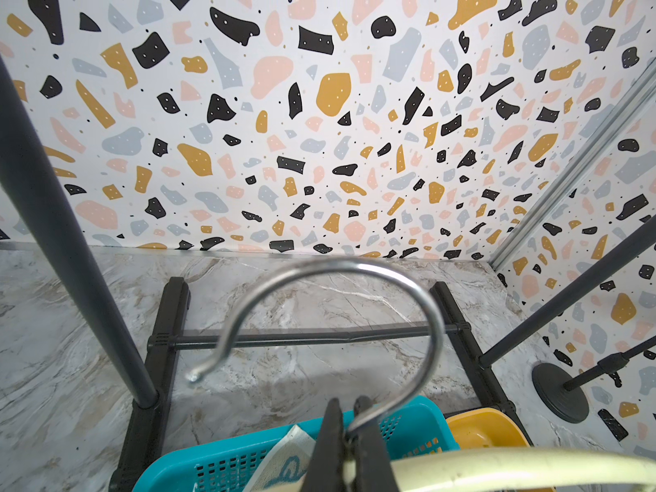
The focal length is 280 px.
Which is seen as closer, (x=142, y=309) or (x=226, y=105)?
(x=226, y=105)

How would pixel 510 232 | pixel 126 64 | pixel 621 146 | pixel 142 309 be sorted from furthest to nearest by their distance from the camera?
pixel 510 232, pixel 621 146, pixel 142 309, pixel 126 64

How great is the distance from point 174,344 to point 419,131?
52.4 cm

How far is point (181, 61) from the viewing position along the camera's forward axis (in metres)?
0.38

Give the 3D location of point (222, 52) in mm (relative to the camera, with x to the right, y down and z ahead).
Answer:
(-138, -238, 384)

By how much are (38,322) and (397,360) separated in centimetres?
57.7

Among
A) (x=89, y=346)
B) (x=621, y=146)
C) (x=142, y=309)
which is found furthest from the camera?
(x=621, y=146)

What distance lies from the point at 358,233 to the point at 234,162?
0.985 ft

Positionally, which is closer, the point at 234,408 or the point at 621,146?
the point at 234,408

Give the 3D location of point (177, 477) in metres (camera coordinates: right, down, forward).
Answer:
(-0.149, 0.215, 0.277)

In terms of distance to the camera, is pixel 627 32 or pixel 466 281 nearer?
pixel 627 32

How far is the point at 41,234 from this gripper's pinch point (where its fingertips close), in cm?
19.6

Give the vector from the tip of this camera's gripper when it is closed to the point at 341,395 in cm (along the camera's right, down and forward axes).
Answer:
(1.8, 18.1, 36.0)

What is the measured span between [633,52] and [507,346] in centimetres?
54.5

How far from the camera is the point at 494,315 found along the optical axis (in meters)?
0.65

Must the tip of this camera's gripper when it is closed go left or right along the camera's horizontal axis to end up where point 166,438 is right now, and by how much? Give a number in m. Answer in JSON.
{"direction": "left", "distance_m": 0.216}

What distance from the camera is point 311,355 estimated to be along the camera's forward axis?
49.0cm

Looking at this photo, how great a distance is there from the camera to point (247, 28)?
37.2 centimetres

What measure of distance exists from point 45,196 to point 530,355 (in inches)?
31.01

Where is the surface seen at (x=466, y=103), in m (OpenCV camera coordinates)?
(0.247, -0.236, 0.483)

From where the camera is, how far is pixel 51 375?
0.39 m

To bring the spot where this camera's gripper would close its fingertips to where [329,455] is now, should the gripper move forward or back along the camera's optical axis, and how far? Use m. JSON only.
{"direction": "back", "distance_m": 0.026}

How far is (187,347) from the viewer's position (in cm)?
43.3

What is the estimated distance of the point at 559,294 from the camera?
1.228 ft

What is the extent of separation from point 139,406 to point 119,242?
0.31 meters

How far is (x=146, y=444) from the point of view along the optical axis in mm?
330

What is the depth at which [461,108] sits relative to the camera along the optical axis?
48.8 cm
